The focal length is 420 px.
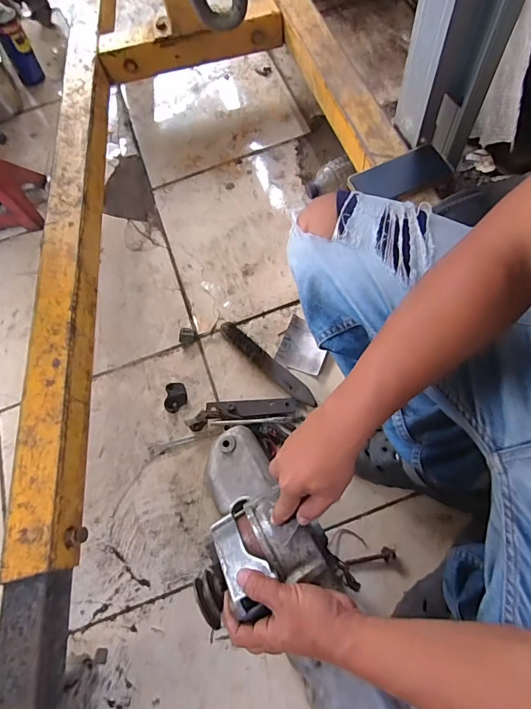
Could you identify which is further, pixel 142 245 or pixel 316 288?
pixel 142 245

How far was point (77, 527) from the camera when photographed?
61.2 cm

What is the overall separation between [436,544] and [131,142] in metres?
1.099

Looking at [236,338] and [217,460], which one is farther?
[236,338]

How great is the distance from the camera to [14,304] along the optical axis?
2.919 ft

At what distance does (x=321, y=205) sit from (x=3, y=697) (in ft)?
2.237

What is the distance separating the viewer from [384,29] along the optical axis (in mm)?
1087

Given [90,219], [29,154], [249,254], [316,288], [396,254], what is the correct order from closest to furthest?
[396,254]
[316,288]
[90,219]
[249,254]
[29,154]

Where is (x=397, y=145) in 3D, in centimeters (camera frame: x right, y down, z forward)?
(23.4, -37.1, 73.4)

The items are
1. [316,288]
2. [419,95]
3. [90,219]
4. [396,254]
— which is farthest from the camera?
[90,219]

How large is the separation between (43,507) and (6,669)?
182mm

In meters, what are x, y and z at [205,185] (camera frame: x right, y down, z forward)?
(-0.138, -0.392, 0.969)

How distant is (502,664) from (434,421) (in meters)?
0.264

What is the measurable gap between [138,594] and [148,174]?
879 millimetres

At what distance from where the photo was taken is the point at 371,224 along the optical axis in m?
0.439

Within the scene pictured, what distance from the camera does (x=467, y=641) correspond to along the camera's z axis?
32.6 cm

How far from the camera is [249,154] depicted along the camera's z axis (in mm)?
991

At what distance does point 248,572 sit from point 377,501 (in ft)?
1.056

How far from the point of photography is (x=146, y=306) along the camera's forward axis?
87.0cm

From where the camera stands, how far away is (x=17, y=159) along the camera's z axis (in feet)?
3.474

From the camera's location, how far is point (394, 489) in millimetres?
691

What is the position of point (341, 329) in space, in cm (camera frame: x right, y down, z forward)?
(8.9, -3.0, 48.6)
